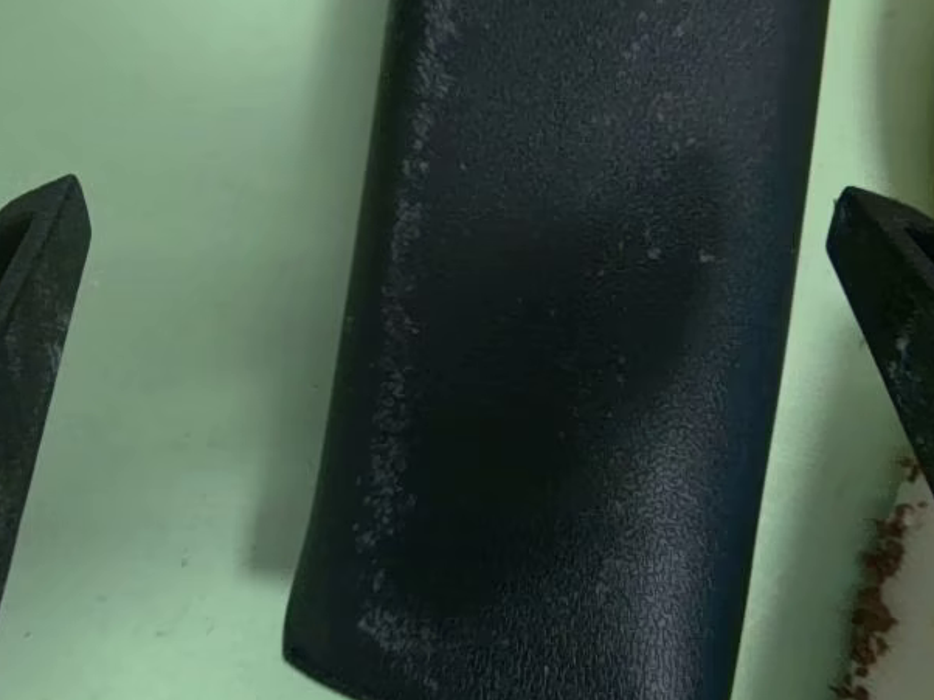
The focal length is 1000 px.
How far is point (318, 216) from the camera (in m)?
0.186
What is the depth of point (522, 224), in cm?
15.0
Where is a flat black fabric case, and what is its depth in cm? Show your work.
Location: (581, 219)
Endpoints: (367, 175), (799, 237)
Apparent span = sqrt((799 - 367)**2 + (237 - 175)**2) = 436 px
Physical span ~ 6.7 cm
Distance from the camera = focal length * physical span / apparent span = 1000 * 6.7 / 436 = 15.4 cm
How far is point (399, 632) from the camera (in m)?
0.151
